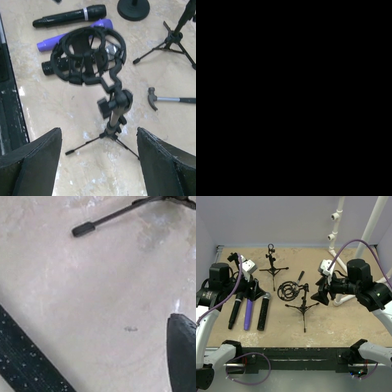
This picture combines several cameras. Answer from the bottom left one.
- depth at the microphone at x=17, y=363: 15 inches.
- depth to the spot at x=86, y=198: 17 inches.
- the spot at x=185, y=238 depth (from camera): 18 inches.
- measured depth of the spot at x=55, y=382: 15 inches.
- deeper of the spot at x=53, y=386 and the spot at x=111, y=247: The spot at x=111, y=247.
- the spot at x=126, y=292 distance from viewpoint: 17 inches.
